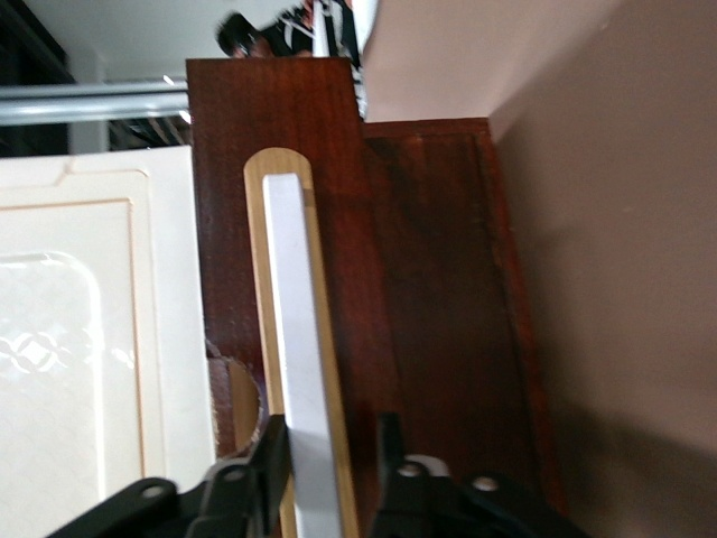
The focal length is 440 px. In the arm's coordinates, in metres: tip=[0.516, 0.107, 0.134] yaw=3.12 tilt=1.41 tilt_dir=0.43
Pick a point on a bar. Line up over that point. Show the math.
Bar: pixel (297, 314)
Going straight down, the gripper lands at: (357, 409)
Gap right in the picture ≈ -0.008 m
Gap up in the picture ≈ 0.043 m
Picture right, in the arm's axes = (cos(yaw), sin(yaw)) = (cos(3.12), sin(3.12)) = (-1.000, 0.022)
Picture up, in the arm's axes = (-sin(yaw), cos(yaw)) = (-0.022, -1.000)
Move = gap right × picture right + gap up × picture up = -0.008 × (-1.000, 0.022) + 0.043 × (-0.022, -1.000) = (0.007, -0.043) m
Target = tip + move = (0.516, 0.107) + (0.007, -0.043) = (0.523, 0.064) m
Distance to move = √(0.007² + (-0.043)²) = 0.044 m
Lined up before the move (within 0.02 m)? 0.044 ≥ 0.02, so no
